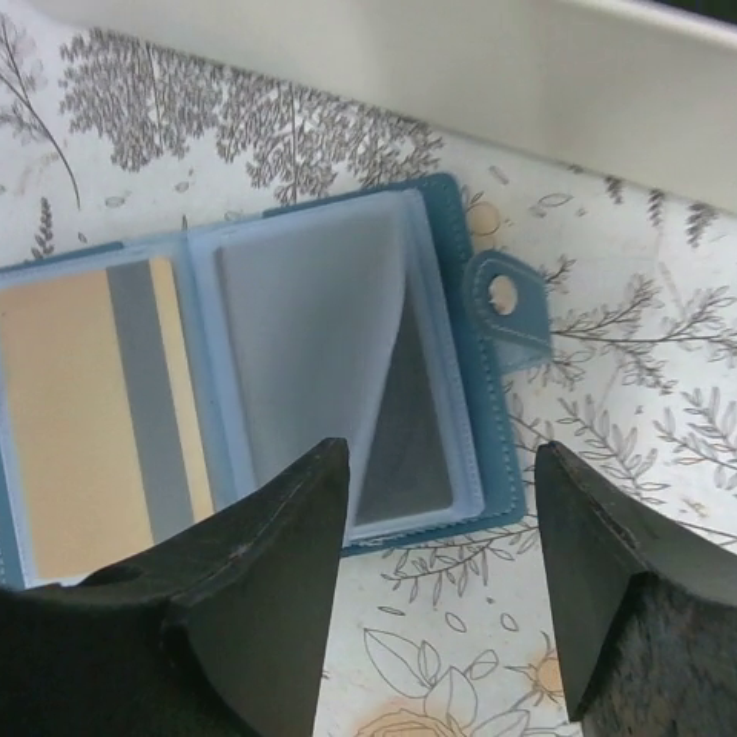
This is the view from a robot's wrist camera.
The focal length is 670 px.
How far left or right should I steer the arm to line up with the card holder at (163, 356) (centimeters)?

left 8.0 centimeters

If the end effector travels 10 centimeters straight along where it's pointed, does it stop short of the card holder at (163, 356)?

no

